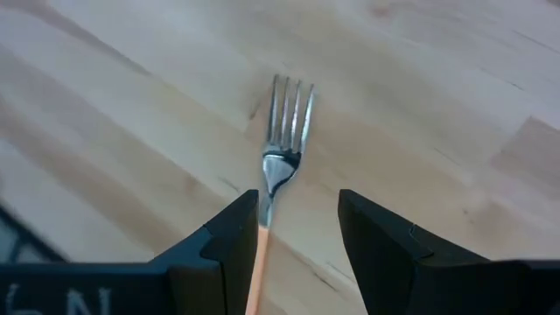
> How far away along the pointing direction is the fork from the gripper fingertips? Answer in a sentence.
Counting only the direction the gripper points, the fork is ahead of the jaw tips by 6.9 cm.
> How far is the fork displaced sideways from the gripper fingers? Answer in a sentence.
The sideways correction needed to align the end effector with the fork is 0.6 cm left.
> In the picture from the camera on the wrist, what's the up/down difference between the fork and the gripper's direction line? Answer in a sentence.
The vertical component of the fork's offset from the gripper axis, in the wrist image, is 0.4 cm up.
